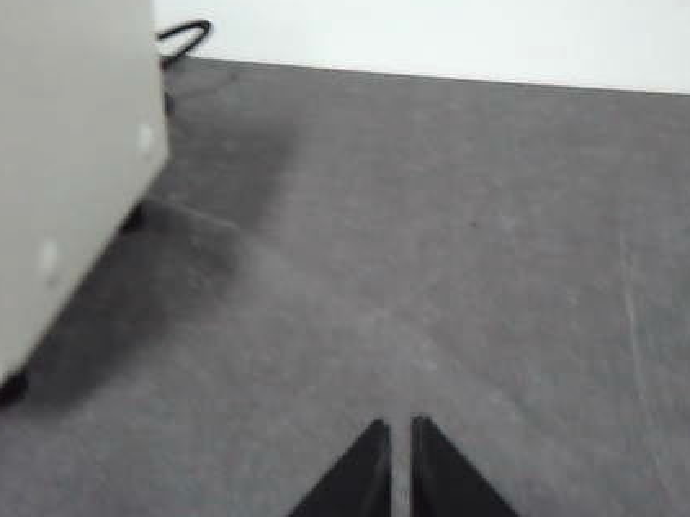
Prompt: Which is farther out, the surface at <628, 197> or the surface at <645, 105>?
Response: the surface at <645, 105>

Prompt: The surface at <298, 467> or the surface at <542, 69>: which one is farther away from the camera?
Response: the surface at <542, 69>

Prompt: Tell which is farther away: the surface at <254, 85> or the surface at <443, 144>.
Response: the surface at <254, 85>

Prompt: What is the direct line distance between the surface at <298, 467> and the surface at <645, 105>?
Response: 0.529 m

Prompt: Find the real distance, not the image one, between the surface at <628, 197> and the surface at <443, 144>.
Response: 0.142 m

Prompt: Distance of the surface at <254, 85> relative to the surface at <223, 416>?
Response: 0.404 m

